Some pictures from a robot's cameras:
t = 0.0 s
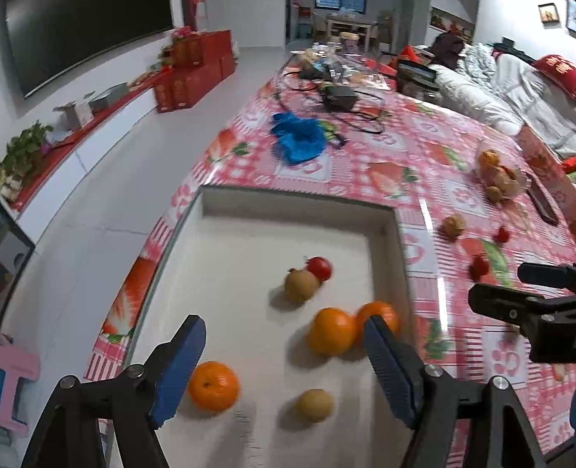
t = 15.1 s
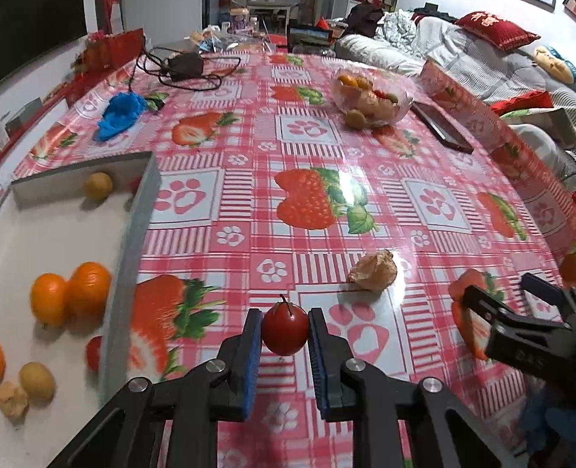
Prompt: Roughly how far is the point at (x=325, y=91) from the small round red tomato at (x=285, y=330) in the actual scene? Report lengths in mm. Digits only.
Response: 415

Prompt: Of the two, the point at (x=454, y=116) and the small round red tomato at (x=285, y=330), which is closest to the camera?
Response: small round red tomato at (x=285, y=330)

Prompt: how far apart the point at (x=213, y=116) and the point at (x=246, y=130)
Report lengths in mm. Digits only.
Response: 63

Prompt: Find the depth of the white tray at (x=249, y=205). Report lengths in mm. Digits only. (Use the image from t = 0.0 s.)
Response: 271

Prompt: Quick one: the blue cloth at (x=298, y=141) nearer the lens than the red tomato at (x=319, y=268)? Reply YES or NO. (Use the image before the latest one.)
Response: NO

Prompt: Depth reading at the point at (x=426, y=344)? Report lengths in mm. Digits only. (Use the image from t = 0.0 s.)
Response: 190

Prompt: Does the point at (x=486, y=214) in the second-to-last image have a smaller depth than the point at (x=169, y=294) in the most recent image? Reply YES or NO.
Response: NO

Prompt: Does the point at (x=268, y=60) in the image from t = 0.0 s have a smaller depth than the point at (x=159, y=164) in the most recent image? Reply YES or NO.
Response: NO

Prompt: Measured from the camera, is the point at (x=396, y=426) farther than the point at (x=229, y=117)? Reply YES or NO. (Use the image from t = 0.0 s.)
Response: NO

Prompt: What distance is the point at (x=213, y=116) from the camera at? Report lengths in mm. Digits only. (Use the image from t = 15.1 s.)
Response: 301

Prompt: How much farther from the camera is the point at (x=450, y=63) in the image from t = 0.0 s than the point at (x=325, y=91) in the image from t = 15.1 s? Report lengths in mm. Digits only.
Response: 1392

